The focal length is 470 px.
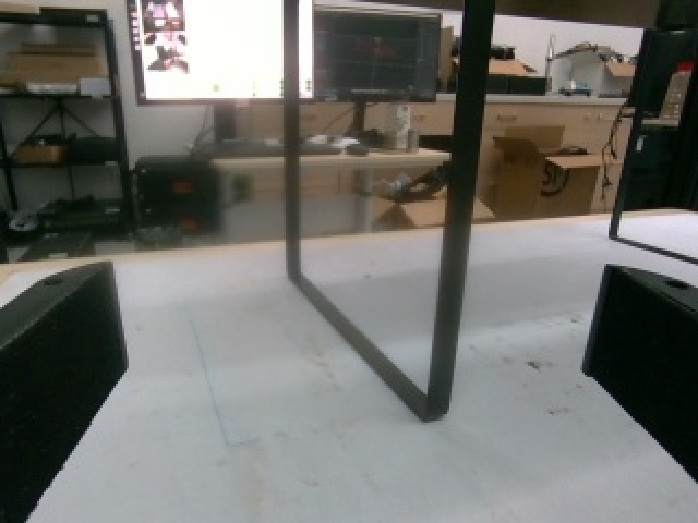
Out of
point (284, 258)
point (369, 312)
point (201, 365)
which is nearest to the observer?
point (201, 365)

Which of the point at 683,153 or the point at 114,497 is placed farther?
the point at 683,153

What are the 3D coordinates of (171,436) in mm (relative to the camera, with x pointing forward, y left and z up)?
(189, 74, -73)

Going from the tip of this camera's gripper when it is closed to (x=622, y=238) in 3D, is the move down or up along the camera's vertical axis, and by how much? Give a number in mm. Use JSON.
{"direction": "up", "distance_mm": 31}

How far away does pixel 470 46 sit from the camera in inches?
6.56

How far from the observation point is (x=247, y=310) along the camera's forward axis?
1.015 ft

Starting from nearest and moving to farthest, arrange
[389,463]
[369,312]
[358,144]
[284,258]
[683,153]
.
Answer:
[389,463] < [369,312] < [284,258] < [683,153] < [358,144]

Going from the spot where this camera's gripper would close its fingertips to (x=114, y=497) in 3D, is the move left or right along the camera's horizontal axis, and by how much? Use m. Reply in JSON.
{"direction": "left", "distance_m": 0.082}

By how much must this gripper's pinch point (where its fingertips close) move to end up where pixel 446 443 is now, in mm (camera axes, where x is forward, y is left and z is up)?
(87, -40, -69)

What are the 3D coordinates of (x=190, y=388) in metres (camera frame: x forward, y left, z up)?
(0.223, 0.077, -0.062)

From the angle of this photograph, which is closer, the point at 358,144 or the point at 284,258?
the point at 284,258

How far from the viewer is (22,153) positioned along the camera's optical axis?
245.0 cm

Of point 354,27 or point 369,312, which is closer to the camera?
point 369,312

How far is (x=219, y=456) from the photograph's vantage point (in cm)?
18.1

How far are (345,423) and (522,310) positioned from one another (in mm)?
179

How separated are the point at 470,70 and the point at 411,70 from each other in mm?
1813

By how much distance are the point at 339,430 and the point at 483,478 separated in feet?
0.193

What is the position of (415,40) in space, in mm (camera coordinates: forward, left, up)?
(1810, -247, 837)

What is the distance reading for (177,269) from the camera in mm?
376

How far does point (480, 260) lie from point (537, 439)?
243mm

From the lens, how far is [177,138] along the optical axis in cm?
291.6

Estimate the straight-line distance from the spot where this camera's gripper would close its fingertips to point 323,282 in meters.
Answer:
0.253

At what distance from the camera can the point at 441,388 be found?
20.5 centimetres

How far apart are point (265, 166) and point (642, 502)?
1238 millimetres

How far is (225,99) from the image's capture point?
1573mm

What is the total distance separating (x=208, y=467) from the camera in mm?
175

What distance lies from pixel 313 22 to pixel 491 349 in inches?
65.34
